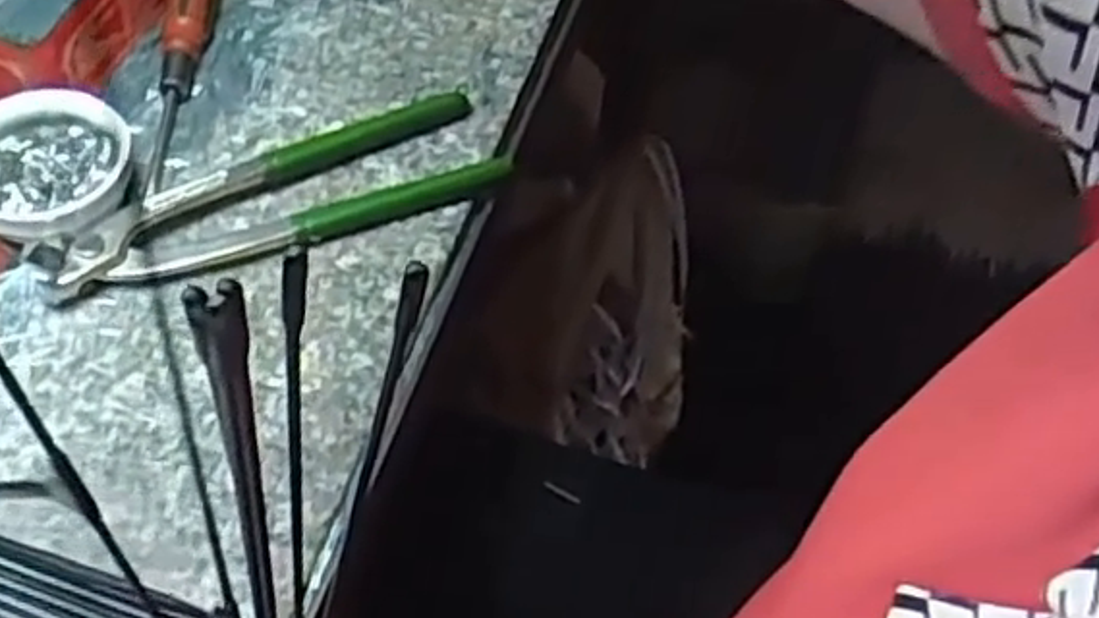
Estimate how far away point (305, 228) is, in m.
0.49
